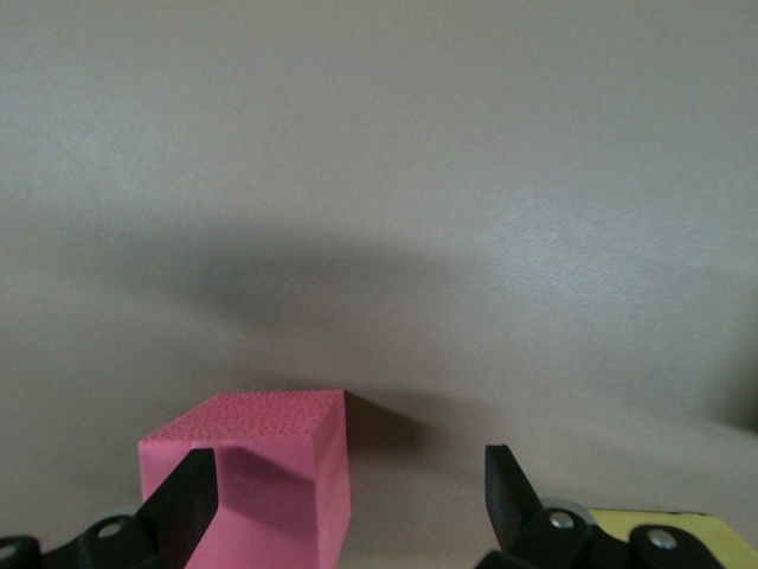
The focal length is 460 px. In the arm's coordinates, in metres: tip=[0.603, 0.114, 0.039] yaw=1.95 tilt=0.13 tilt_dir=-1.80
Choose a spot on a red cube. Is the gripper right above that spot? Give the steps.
Red cube: pixel (256, 474)
Going straight down, the gripper lands at: (366, 416)
Offset right in the picture ~ -0.028 m
Offset up in the picture ~ 0.000 m
Picture right, in the arm's axes = (cos(yaw), sin(yaw)) = (cos(1.95), sin(1.95)) = (-0.370, 0.929)
Picture up, in the arm's axes = (-sin(yaw), cos(yaw)) = (-0.929, -0.370)
Move = offset right * picture right + offset up * picture up = -0.028 * (-0.370, 0.929) + 0.000 * (-0.929, -0.370) = (0.010, -0.026) m
Goal = tip + move = (0.603, 0.114) + (0.010, -0.026) = (0.613, 0.088) m
Length of the move = sqrt(0.010**2 + (-0.026)**2) = 0.028 m
Lined up (within 0.02 m)? 0.028 >= 0.02, so no
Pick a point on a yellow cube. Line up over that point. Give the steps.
Yellow cube: pixel (717, 537)
Going straight down, the gripper lands at: (366, 416)
Offset right in the picture ~ 0.142 m
Offset up in the picture ~ -0.041 m
Picture right, in the arm's axes = (cos(yaw), sin(yaw)) = (cos(1.95), sin(1.95)) = (-0.370, 0.929)
Picture up, in the arm's axes = (-sin(yaw), cos(yaw)) = (-0.929, -0.370)
Move = offset right * picture right + offset up * picture up = 0.142 * (-0.370, 0.929) + (-0.041) * (-0.929, -0.370) = (-0.014, 0.147) m
Goal = tip + move = (0.603, 0.114) + (-0.014, 0.147) = (0.589, 0.261) m
Length of the move = sqrt((-0.014)**2 + 0.147**2) = 0.148 m
Lined up before the move (within 0.02 m)? 0.148 >= 0.02, so no
